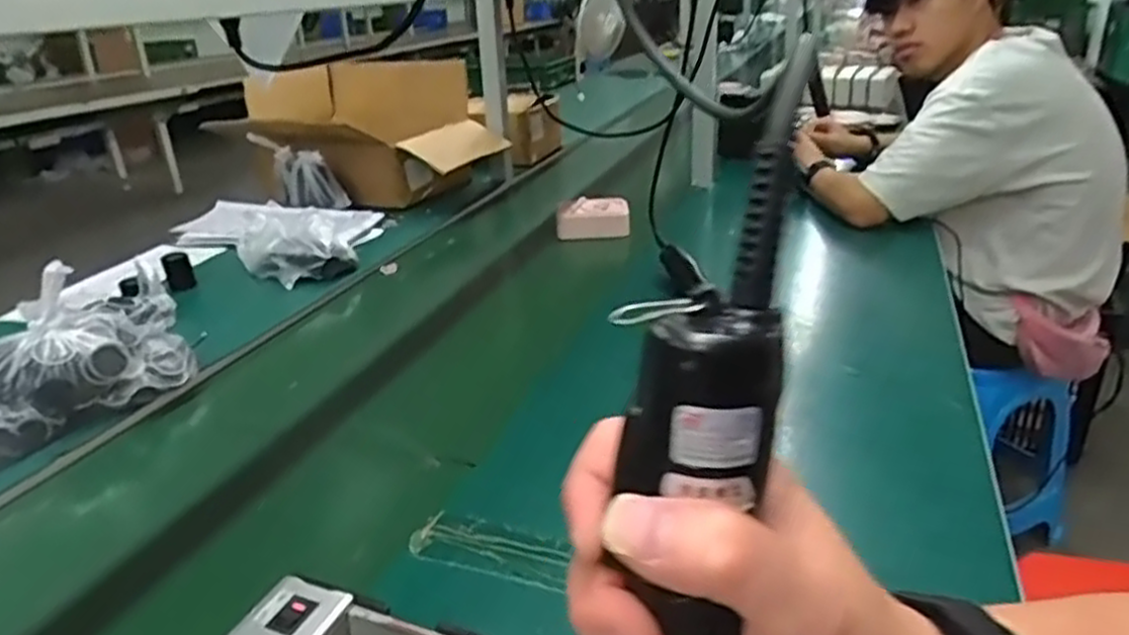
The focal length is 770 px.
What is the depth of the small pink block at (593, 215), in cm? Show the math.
Opposite edges: (556, 218), (630, 218)
Real size: about 13.3 cm
Size in the image = 630 - 556 = 74 px
Distance = focal length * real size / size in the image = 770 * 13.3 / 74 = 138.4 cm
